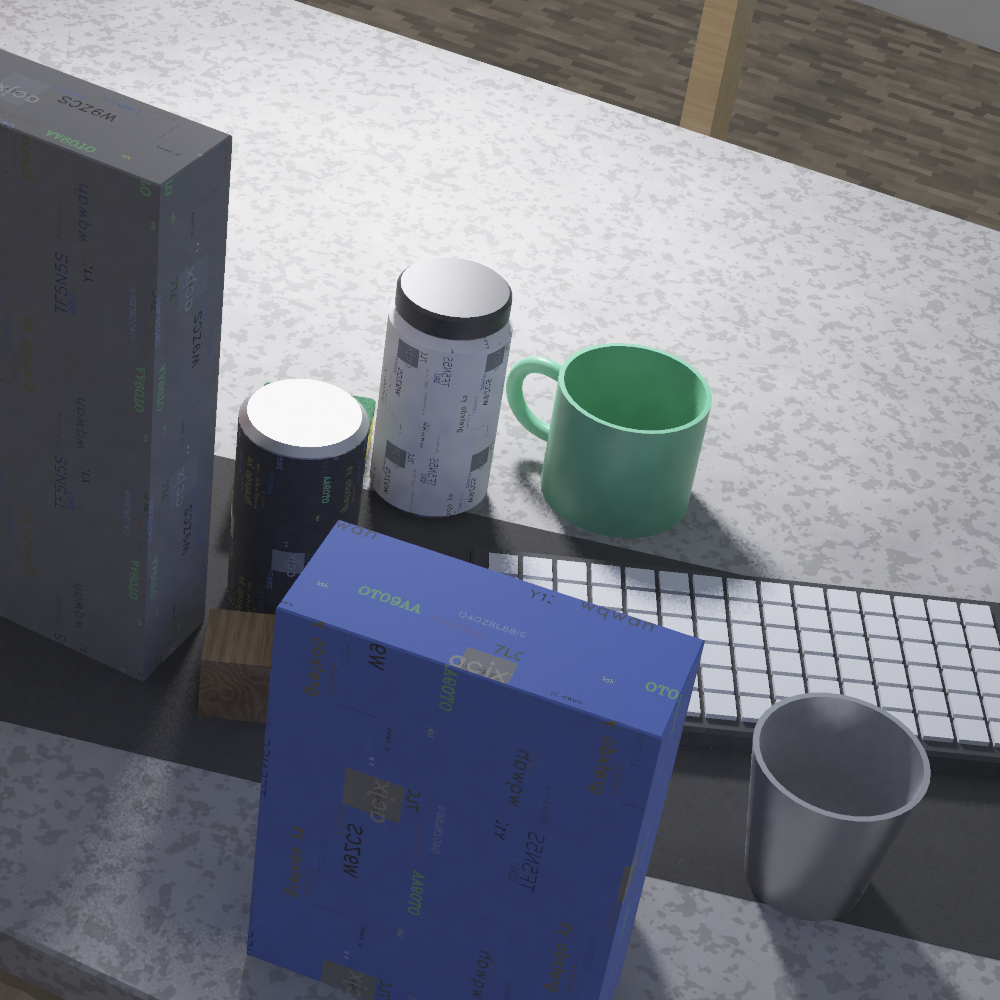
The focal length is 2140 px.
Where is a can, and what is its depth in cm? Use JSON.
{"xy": [291, 484], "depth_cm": 106.6}
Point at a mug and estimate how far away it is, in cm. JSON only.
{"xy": [609, 458], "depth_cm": 119.7}
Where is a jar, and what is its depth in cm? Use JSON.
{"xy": [441, 386], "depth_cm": 115.8}
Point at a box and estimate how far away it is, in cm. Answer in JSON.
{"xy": [458, 778], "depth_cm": 85.0}
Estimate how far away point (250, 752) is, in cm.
105.7
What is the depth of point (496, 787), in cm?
84.6
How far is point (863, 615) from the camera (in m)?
1.180
